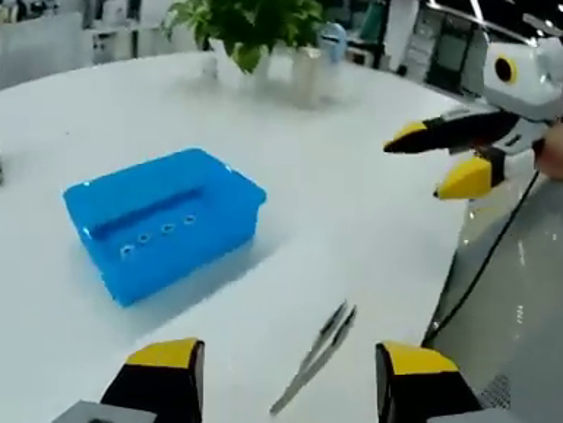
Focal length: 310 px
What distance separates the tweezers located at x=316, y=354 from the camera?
The tweezers located at x=316, y=354 is at a depth of 22.2 centimeters.
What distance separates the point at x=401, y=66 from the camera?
The point at x=401, y=66 is at a depth of 486.0 centimeters.
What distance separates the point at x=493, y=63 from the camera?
The point at x=493, y=63 is at a depth of 21.3 centimeters.
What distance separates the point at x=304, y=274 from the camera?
The point at x=304, y=274 is at a depth of 29.1 centimeters.
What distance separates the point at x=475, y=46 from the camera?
The point at x=475, y=46 is at a depth of 400.2 centimeters.
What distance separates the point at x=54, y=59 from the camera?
The point at x=54, y=59 is at a depth of 108.5 centimeters.
